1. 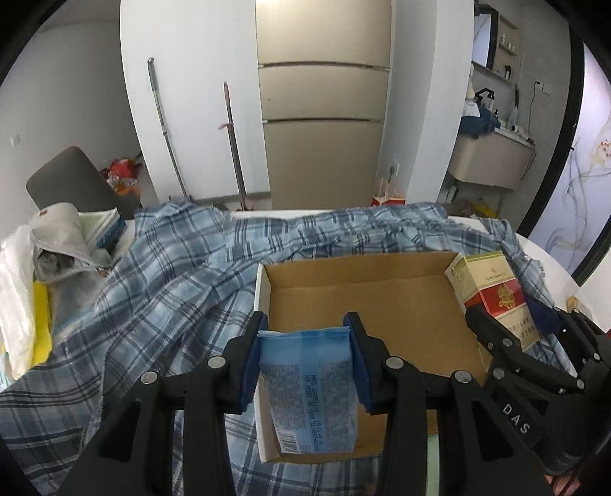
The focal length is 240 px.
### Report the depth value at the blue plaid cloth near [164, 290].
230mm.

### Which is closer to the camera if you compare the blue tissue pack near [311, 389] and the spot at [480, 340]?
The blue tissue pack near [311, 389].

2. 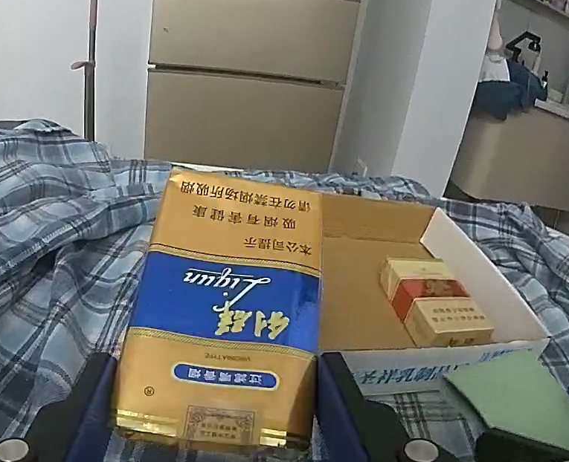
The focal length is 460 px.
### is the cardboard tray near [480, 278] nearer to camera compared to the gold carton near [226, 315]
No.

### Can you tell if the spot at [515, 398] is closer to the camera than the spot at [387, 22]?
Yes.

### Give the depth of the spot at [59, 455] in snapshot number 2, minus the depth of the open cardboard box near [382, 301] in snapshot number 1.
-179mm.

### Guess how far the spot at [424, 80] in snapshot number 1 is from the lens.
799mm.

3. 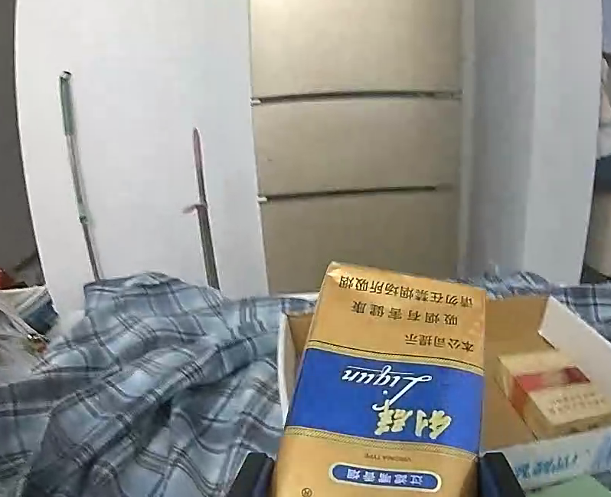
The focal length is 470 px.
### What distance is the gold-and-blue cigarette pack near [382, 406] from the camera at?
112mm.

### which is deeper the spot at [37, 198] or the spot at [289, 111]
The spot at [37, 198].

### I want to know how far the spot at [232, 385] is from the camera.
355mm.

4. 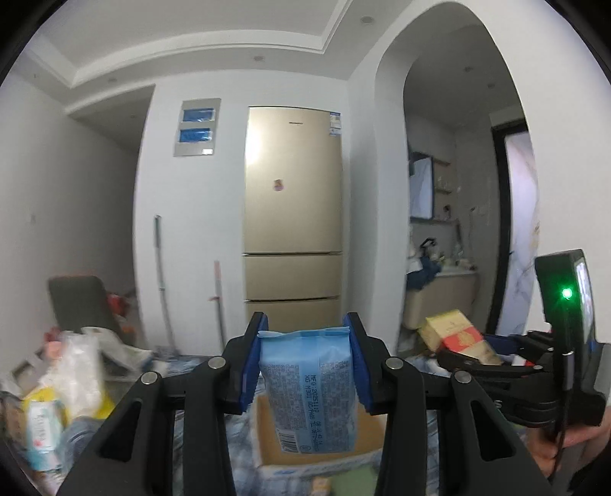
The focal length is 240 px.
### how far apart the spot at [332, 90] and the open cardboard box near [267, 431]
2196mm.

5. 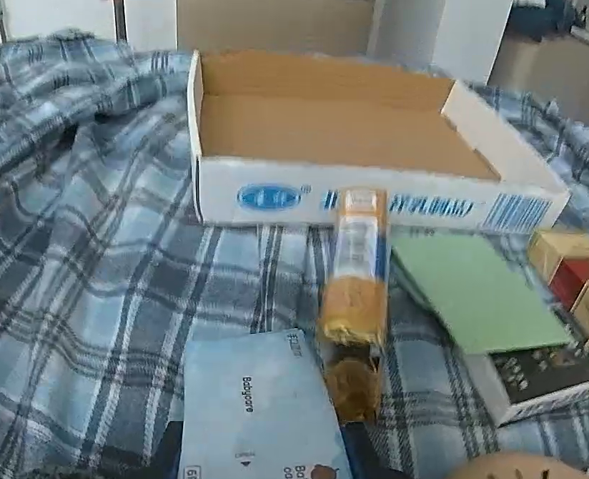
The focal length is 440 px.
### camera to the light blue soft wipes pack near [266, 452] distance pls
92mm.

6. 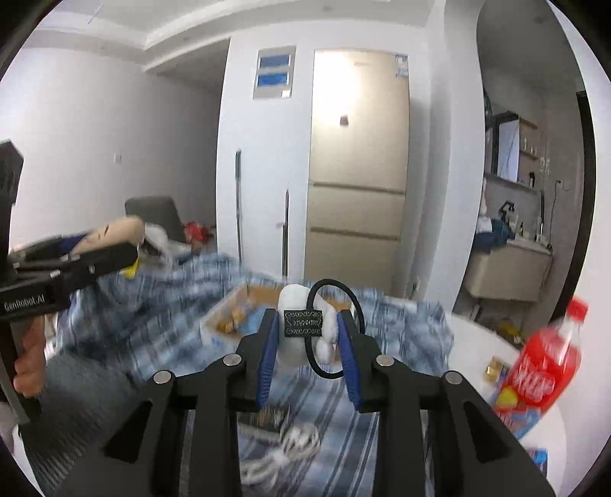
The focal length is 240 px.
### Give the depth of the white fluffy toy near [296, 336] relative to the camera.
117mm.

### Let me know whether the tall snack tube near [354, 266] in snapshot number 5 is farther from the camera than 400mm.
No.

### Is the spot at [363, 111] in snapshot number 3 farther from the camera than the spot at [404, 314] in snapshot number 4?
No.

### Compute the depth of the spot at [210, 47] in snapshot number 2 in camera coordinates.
1059mm.

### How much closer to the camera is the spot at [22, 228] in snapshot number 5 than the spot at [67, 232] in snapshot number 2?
68mm.

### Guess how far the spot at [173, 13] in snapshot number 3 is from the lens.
1466mm.

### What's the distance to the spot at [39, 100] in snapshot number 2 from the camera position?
1453mm.

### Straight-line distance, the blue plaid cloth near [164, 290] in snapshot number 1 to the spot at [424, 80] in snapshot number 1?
1308mm.

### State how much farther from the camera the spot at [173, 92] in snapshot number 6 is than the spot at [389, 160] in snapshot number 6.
1191mm.

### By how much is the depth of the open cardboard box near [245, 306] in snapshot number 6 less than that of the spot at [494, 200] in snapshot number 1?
1217mm.

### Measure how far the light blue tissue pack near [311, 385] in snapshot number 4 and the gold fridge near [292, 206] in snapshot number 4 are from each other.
1143mm.

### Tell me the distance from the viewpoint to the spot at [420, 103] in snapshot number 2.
1351mm.

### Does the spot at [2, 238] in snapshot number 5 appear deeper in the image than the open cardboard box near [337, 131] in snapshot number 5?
No.

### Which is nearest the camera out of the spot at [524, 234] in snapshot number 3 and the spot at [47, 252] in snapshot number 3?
The spot at [524, 234] in snapshot number 3.

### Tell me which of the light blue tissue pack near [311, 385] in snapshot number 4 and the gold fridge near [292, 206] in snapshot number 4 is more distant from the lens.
The gold fridge.

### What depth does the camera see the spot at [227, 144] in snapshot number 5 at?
295mm.

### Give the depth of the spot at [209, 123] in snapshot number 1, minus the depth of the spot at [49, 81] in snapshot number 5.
885mm.

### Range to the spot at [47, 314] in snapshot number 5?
162mm.

